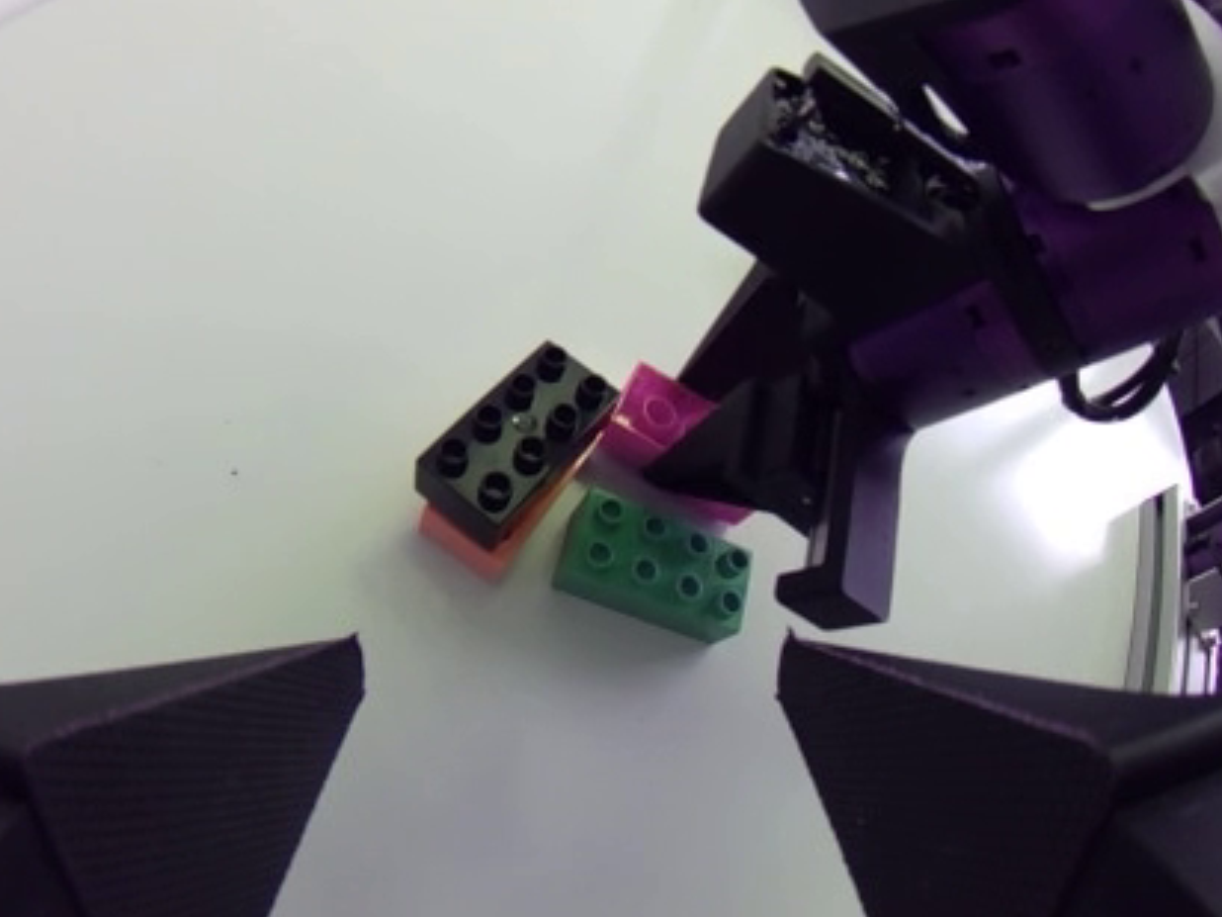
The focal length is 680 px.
Question: Any idea how wide the green brick located at (645, 565) is?
Answer: My estimate is 36 millimetres.

Question: Find the distance between the green brick located at (645, 565) and the camera.
Answer: That's 218 millimetres.

